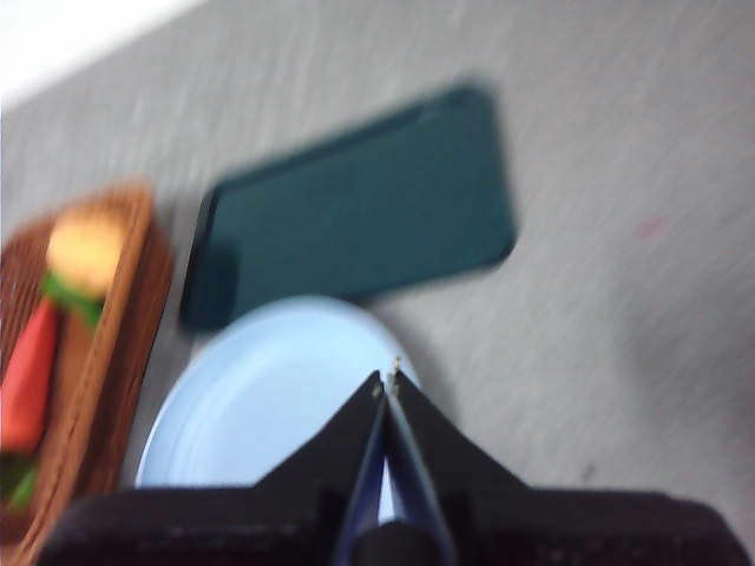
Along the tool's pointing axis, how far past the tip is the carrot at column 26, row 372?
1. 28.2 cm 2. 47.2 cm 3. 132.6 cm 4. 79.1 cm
1
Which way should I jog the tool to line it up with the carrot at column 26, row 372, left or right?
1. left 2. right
1
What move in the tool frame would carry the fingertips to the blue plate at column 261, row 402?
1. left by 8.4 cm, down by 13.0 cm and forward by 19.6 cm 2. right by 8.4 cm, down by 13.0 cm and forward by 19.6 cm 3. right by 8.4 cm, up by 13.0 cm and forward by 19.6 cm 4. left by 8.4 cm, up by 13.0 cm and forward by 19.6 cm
1
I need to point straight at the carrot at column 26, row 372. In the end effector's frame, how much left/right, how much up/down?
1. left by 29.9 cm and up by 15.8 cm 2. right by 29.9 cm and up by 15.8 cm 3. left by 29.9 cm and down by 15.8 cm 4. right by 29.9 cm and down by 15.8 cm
3
